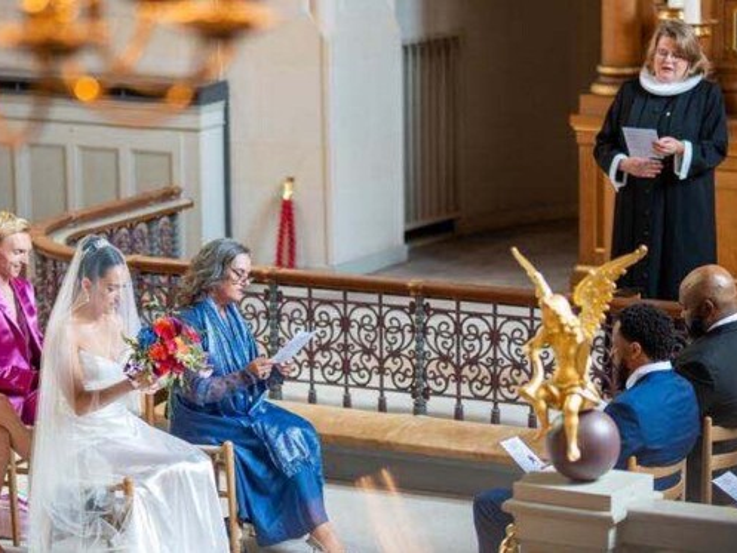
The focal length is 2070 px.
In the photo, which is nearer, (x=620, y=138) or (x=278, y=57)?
(x=620, y=138)

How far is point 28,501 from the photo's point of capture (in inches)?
302

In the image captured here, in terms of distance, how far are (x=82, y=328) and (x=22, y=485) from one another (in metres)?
1.62

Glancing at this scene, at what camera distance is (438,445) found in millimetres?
8750

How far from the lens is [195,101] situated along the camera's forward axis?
535 inches

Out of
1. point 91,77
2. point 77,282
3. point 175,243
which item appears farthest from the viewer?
point 175,243

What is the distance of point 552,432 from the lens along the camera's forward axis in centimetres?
548

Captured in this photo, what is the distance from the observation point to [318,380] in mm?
9982

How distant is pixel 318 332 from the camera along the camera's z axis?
9381mm

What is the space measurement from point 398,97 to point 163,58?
1669 millimetres

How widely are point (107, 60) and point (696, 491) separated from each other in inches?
192

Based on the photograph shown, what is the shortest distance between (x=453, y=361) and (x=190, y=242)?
5223 millimetres

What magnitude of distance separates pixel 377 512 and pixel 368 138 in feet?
18.8

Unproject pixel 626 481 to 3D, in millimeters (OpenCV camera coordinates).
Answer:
(683, 542, 5516)

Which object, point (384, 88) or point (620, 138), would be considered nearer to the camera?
point (620, 138)

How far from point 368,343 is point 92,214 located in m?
1.79

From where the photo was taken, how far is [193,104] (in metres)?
13.6

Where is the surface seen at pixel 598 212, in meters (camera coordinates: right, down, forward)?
(1.40, -0.39, 12.69)

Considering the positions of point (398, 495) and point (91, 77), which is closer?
point (91, 77)

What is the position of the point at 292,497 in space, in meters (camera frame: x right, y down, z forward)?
(-0.29, 0.84, 7.88)

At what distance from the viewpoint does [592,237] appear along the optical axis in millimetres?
12760

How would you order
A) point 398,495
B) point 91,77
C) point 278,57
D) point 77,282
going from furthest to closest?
1. point 278,57
2. point 398,495
3. point 77,282
4. point 91,77

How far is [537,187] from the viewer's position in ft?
54.0
